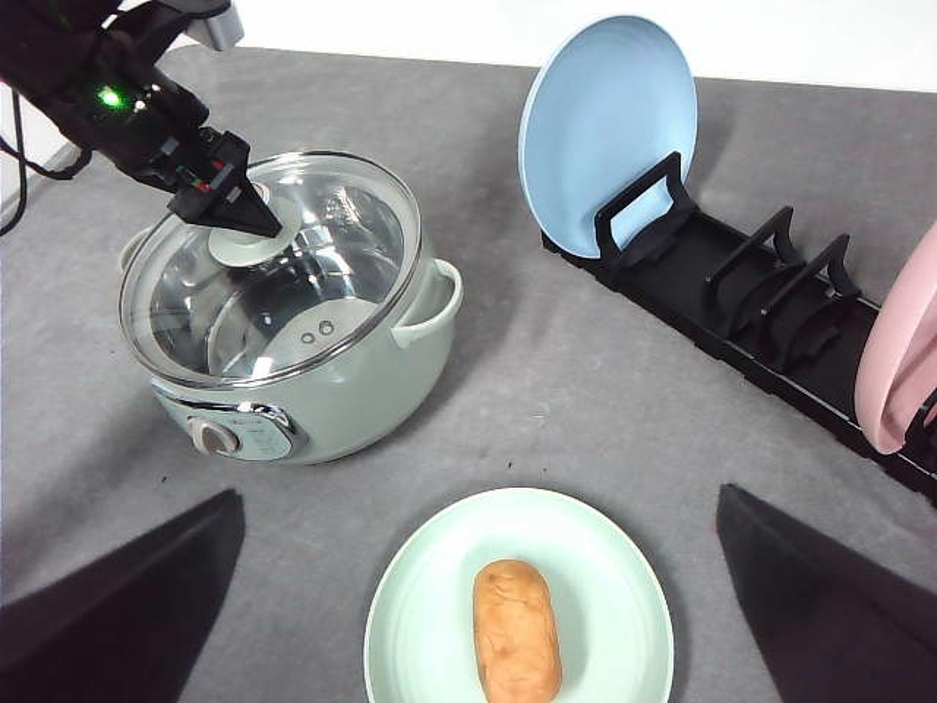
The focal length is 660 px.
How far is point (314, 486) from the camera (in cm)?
54.3
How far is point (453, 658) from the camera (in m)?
0.443
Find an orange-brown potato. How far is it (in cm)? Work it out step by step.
Location: (516, 626)
Edges: (475, 637), (553, 627)
Size in the image = sqrt((553 - 475)^2 + (637 - 627)^2) = 79 px
True size: about 4.9 cm
Depth = focal length * true size / size in the image = 660 * 4.9 / 79 = 40.9 cm
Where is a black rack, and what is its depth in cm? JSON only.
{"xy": [785, 318], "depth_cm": 53.3}
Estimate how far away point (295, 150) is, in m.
0.821
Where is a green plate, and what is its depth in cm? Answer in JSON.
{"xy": [609, 607], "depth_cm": 44.4}
